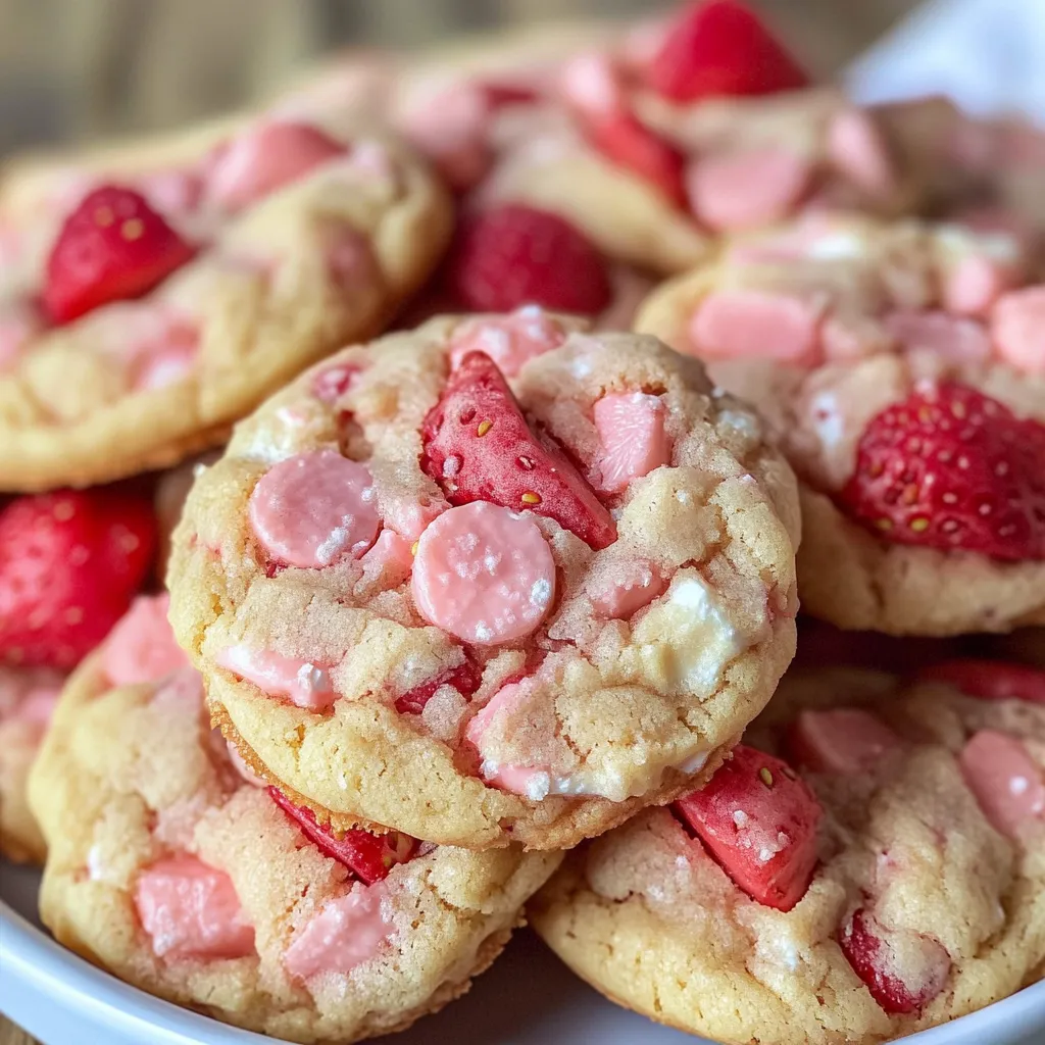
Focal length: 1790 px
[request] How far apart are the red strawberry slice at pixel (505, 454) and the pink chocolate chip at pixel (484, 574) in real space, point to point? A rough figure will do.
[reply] 15mm
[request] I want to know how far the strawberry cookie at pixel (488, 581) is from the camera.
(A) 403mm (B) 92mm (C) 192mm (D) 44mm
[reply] (C) 192mm
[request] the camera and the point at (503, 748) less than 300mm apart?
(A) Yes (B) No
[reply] (A) Yes
